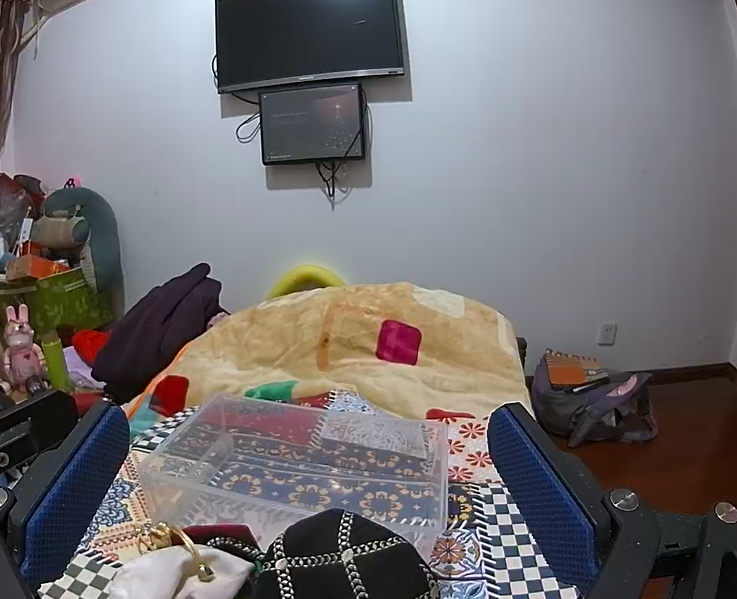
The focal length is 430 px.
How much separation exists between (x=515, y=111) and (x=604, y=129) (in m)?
0.398

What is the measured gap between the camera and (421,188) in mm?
1588

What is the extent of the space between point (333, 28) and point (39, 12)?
5.717ft

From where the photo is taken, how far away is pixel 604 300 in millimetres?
1635

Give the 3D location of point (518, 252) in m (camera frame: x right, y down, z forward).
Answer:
(0.600, -0.180, 1.620)

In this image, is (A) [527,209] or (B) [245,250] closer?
(A) [527,209]

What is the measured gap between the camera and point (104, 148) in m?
1.630

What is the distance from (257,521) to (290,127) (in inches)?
57.17

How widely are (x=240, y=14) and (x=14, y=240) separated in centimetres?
145.4

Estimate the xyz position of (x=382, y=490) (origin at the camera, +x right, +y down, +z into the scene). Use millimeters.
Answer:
(19, 201, 421)

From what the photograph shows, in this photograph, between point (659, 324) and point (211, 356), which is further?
point (659, 324)

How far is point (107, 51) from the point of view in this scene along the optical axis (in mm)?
1499

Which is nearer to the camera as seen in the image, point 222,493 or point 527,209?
point 222,493

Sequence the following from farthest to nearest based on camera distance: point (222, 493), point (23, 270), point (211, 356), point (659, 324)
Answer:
point (659, 324) → point (23, 270) → point (211, 356) → point (222, 493)

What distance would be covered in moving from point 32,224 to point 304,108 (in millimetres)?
1353

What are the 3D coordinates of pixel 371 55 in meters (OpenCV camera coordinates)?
(0.036, -0.883, 1.385)

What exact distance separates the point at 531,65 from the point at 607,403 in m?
1.264

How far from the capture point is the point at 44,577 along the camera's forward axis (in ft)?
0.175

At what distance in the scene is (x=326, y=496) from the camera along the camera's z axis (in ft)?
1.334

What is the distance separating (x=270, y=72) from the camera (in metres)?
1.428

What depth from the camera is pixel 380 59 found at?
1387mm

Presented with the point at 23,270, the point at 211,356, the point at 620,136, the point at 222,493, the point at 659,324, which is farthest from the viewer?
the point at 659,324

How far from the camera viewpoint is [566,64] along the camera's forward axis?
139.1cm
